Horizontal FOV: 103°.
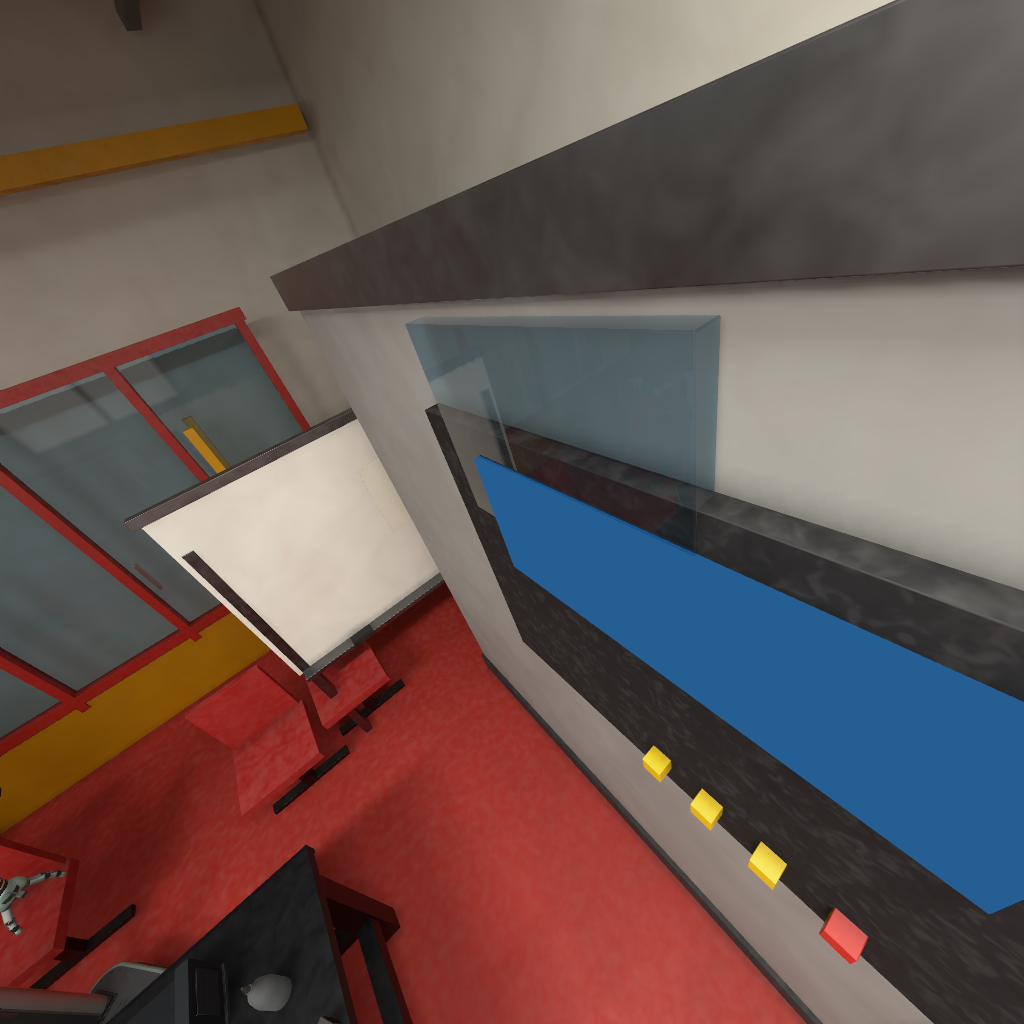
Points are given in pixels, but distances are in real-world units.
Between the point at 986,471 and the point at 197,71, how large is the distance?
14.174ft

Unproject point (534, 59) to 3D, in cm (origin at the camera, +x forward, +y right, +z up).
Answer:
(149.9, 8.3, 167.3)

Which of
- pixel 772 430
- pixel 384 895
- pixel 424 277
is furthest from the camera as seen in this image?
pixel 384 895

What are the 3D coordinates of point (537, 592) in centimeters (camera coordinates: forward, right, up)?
(106.6, 6.7, -21.2)

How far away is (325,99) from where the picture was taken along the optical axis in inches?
104.76

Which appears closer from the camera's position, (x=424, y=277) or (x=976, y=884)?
(x=976, y=884)

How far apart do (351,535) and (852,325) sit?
2287mm

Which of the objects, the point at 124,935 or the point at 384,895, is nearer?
the point at 384,895

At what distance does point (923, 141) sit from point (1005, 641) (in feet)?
1.09

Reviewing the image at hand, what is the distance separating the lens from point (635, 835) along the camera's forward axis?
2015 mm

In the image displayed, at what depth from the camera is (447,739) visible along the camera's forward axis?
2643 mm

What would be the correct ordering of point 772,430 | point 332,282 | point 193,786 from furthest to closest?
point 193,786 > point 332,282 > point 772,430

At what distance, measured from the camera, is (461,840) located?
7.193 feet

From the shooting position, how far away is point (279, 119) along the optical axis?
2741 millimetres

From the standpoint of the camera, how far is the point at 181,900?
2327 millimetres

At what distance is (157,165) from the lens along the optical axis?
2632mm

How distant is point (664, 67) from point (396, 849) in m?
3.54

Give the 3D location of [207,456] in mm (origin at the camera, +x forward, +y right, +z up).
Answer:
(2728, -2049, 373)

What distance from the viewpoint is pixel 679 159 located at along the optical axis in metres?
0.30

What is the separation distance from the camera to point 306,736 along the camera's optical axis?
7.835 ft

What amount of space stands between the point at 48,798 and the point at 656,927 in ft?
14.35

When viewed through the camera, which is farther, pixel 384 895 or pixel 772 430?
pixel 384 895

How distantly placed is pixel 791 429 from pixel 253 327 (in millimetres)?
3917
